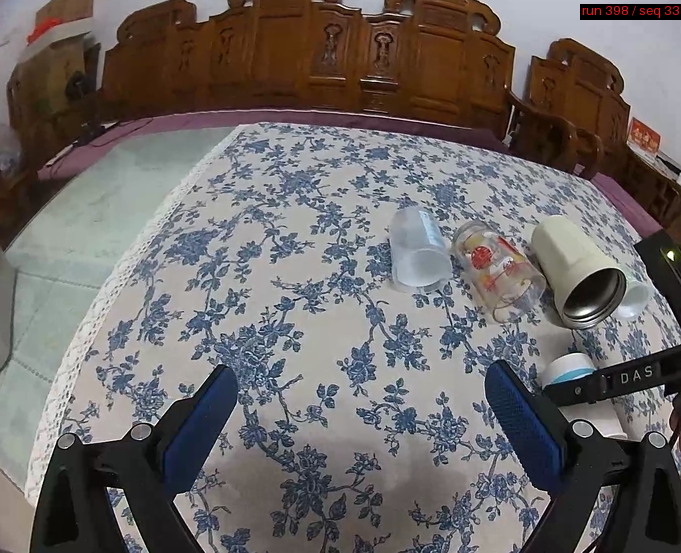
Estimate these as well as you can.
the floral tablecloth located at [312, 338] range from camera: 259 millimetres
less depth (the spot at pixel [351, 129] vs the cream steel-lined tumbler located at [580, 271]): The cream steel-lined tumbler located at [580, 271]
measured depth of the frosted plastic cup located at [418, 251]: 270 millimetres
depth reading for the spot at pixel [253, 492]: 164 millimetres
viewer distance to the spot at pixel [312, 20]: 980 millimetres
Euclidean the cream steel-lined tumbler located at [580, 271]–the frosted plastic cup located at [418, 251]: 172 millimetres
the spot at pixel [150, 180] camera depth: 458 millimetres
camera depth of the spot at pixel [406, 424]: 206 millimetres
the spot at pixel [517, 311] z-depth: 290 millimetres
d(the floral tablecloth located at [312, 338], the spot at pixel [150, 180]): 436 millimetres
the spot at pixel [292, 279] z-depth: 308 millimetres
